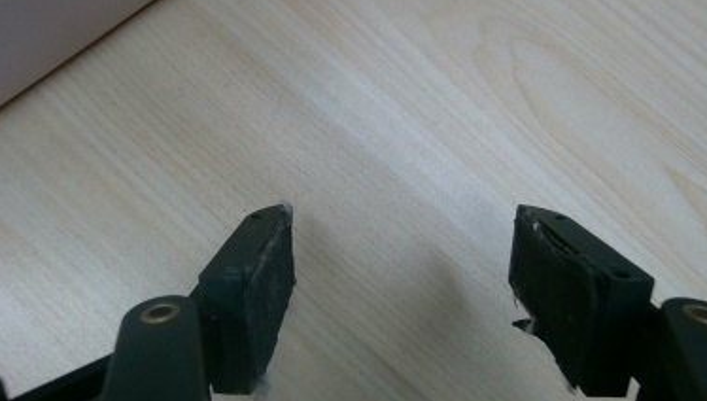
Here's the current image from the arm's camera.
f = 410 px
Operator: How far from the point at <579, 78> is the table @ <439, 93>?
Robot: The Euclidean distance from the table @ <439, 93> to the point at <579, 78> measures 54mm.
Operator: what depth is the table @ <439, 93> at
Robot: The table @ <439, 93> sits 135mm from the camera.
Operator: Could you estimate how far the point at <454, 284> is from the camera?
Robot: Measured from the camera, the point at <454, 284> is 118mm away.
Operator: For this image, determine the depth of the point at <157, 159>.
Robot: The distance from the camera to the point at <157, 159> is 117mm.
